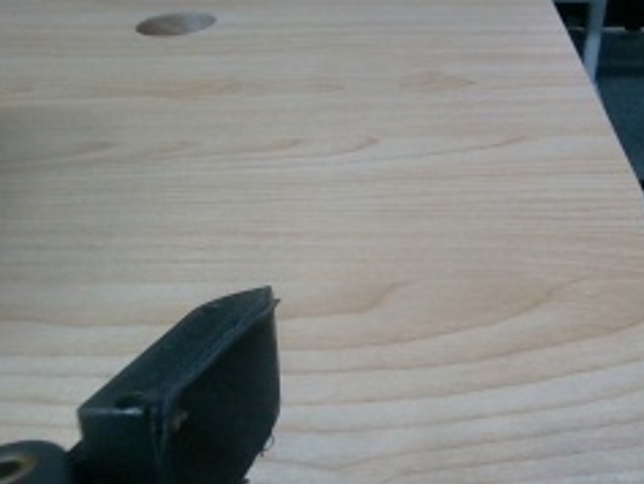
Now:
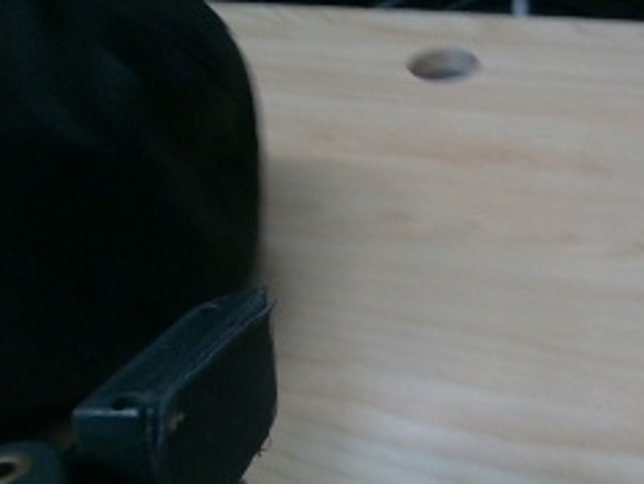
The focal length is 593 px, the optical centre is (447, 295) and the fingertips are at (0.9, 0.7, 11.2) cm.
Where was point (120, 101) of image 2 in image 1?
out of view
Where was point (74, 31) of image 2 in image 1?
out of view
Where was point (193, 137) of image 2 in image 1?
out of view
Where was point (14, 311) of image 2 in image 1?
out of view
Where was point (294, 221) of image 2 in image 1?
out of view
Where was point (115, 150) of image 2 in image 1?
out of view
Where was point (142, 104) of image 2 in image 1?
out of view
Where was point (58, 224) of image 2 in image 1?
out of view
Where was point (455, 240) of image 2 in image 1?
[163, 158]
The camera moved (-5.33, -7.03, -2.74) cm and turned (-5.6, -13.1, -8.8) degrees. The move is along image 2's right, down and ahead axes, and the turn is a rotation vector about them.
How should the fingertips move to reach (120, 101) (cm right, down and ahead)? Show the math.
Same point in image 1: out of view, so can't triangulate
Estimated depth ~ 15.9 cm
Right of the camera = (x - centre x) * depth / focal length = (120 - 447) * 15.9 / 593 = -8.8 cm
Down from the camera = (y - centre y) * depth / focal length = (101 - 295) * 15.9 / 593 = -5.2 cm
From the fingertips = (right, down, depth) - fingertips = (-8.8, -5.2, 15.9) - (0.9, 0.7, 11.2) = (-9.7, -5.9, 4.7) cm
Between the fingers? no
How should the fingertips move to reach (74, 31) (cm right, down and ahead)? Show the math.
Same point in image 1: out of view, so can't triangulate
Estimated depth ~ 15.1 cm
Right of the camera = (x - centre x) * depth / focal length = (74 - 447) * 15.1 / 593 = -9.5 cm
Down from the camera = (y - centre y) * depth / focal length = (31 - 295) * 15.1 / 593 = -6.7 cm
From the fingertips = (right, down, depth) - fingertips = (-9.5, -6.7, 15.1) - (0.9, 0.7, 11.2) = (-10.4, -7.4, 3.9) cm
Between the fingers? no
